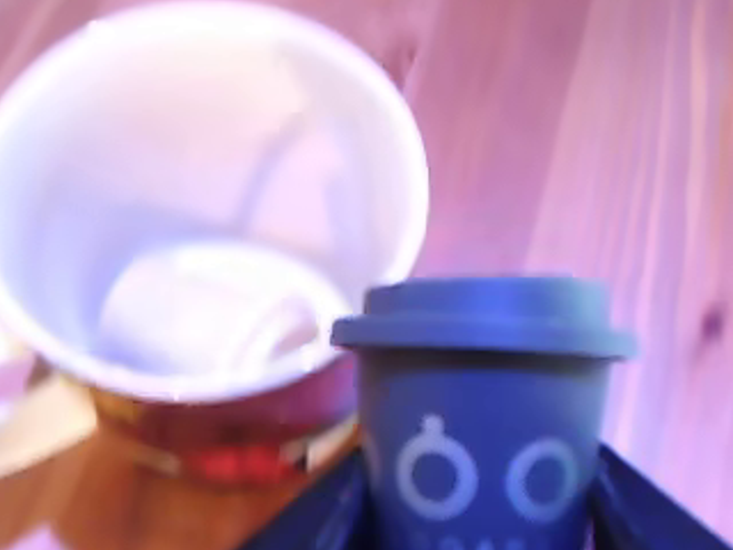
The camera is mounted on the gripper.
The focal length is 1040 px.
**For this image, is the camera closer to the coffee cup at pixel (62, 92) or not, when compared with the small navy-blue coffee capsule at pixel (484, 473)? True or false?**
False.

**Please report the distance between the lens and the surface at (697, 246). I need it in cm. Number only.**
28.3

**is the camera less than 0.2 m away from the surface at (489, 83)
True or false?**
False.

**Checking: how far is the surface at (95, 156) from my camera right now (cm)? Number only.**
21.6

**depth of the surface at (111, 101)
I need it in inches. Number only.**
8.2

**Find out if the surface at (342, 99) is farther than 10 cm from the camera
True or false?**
True.

